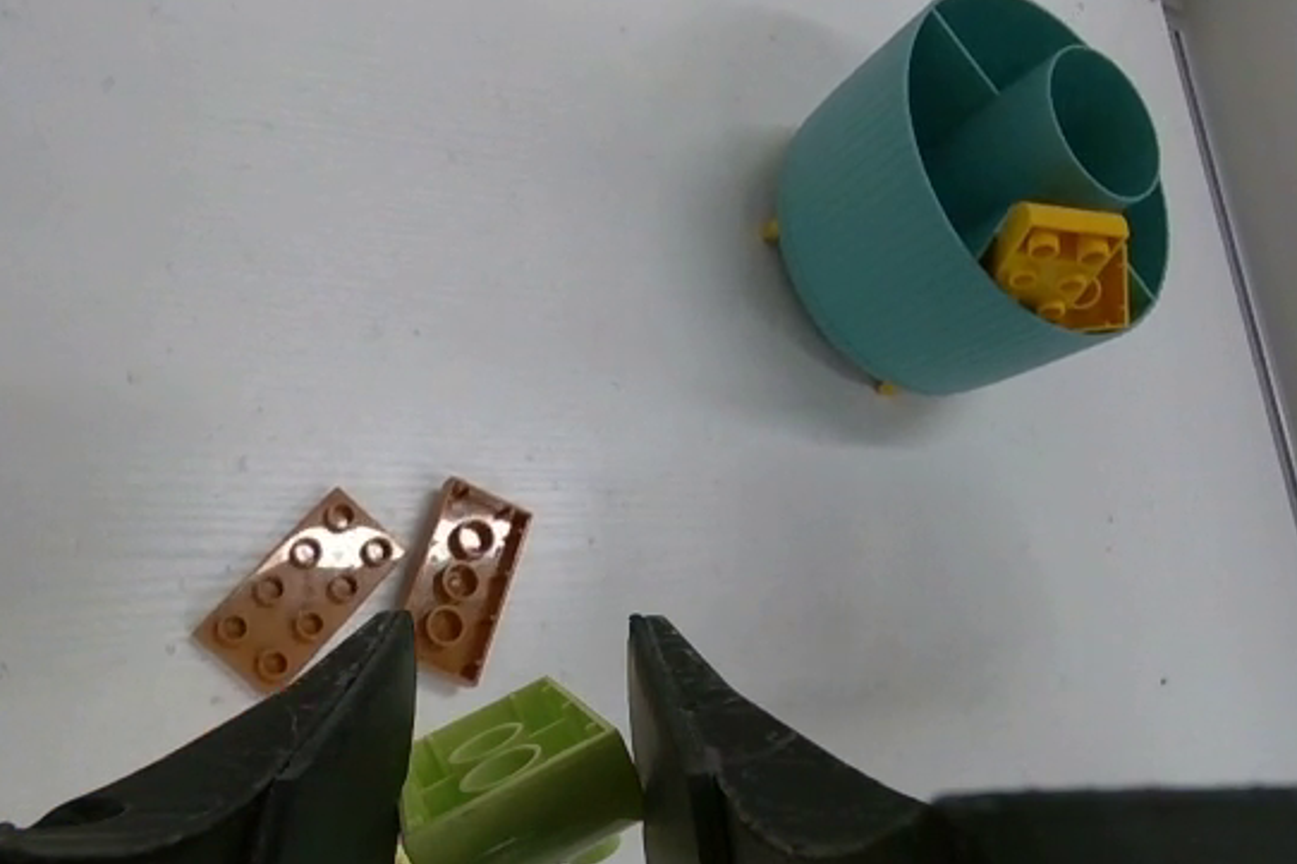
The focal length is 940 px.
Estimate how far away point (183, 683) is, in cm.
27.8
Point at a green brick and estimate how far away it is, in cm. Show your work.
Location: (525, 788)
Opposite edges: (407, 852), (623, 744)
Apparent size = sqrt((623 - 407)**2 + (852 - 744)**2) = 241 px
Physical size ~ 3.3 cm
Depth = focal length * physical size / apparent size = 940 * 3.3 / 241 = 12.9 cm
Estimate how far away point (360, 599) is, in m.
0.297
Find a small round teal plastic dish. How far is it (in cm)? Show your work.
Location: (987, 111)
Opposite edges: (907, 24), (1030, 366)
Apparent size = sqrt((1030 - 907)**2 + (366 - 24)**2) = 363 px
Physical size ~ 13.8 cm
Depth = focal length * physical size / apparent size = 940 * 13.8 / 363 = 35.7 cm
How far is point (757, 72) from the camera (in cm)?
44.0
